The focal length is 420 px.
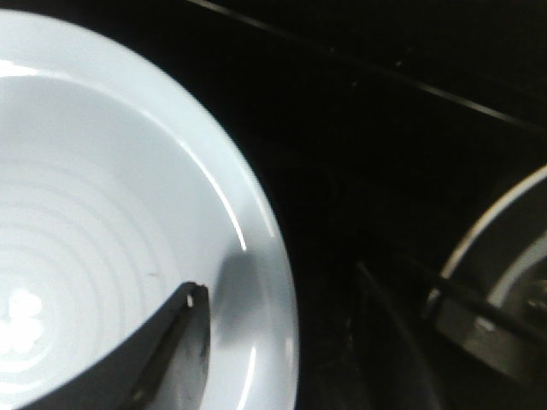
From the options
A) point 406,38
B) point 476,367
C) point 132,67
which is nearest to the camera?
point 476,367

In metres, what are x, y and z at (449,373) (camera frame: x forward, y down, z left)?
(0.069, 0.029, -0.029)

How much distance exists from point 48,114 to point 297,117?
7.8cm

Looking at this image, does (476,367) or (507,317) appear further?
(507,317)

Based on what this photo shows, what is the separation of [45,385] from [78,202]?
0.06 metres

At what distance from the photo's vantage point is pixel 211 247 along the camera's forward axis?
130 millimetres

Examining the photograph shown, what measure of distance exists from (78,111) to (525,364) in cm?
15.4

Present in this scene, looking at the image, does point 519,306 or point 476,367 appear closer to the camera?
point 476,367

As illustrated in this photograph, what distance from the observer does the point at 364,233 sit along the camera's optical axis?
134 millimetres

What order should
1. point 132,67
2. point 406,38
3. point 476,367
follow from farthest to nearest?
point 406,38 → point 132,67 → point 476,367

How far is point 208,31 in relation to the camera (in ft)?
0.46

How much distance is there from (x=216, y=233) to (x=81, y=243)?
43 millimetres

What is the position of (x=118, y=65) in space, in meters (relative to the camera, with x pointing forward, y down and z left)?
(0.119, -0.036, 0.043)

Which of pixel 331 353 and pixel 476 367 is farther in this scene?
pixel 331 353

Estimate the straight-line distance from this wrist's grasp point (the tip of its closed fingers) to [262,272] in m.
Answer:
0.01

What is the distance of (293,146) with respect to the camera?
13.6 cm

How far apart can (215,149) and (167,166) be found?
21 mm

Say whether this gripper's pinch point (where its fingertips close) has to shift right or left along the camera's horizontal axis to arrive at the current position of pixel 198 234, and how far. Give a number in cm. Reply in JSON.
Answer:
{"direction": "left", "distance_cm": 2.5}

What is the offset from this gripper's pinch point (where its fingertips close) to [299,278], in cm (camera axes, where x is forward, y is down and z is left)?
(1.9, -0.5, -0.6)

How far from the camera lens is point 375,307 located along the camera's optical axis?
0.310 feet

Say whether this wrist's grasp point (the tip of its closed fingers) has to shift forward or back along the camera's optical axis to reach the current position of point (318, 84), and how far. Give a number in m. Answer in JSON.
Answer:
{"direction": "forward", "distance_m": 0.020}

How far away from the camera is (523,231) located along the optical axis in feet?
0.40

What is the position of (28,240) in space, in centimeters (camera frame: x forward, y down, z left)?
(13.3, 1.4, 7.6)

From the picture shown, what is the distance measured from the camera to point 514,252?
123mm

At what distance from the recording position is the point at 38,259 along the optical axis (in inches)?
5.25

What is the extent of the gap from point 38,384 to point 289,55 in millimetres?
132

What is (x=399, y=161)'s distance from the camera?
0.13 meters
